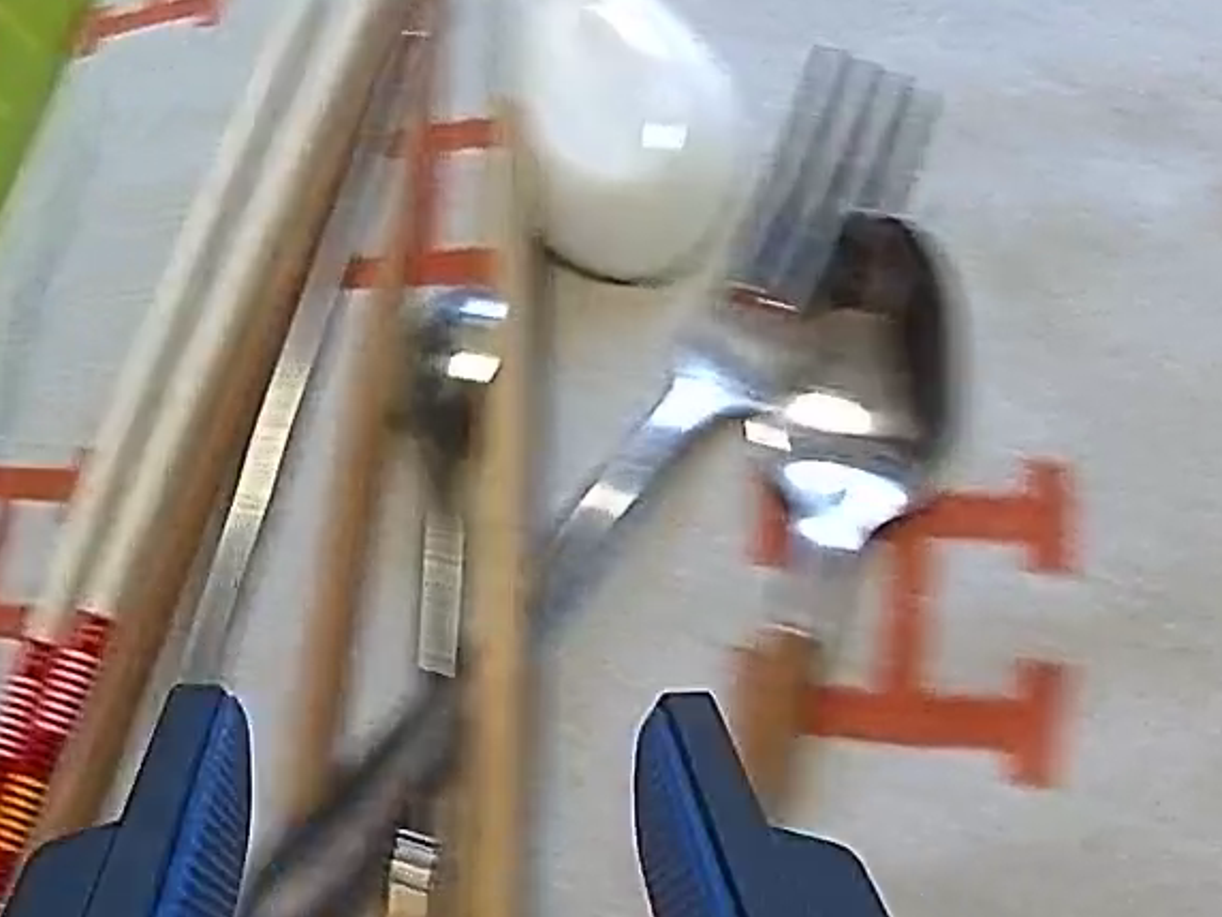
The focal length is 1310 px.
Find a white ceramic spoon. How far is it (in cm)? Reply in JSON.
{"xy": [612, 99], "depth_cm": 21.1}
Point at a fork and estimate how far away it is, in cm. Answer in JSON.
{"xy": [740, 315], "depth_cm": 19.9}
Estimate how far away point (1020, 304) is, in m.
0.179
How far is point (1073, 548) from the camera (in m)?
0.161
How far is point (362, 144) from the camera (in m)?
0.253
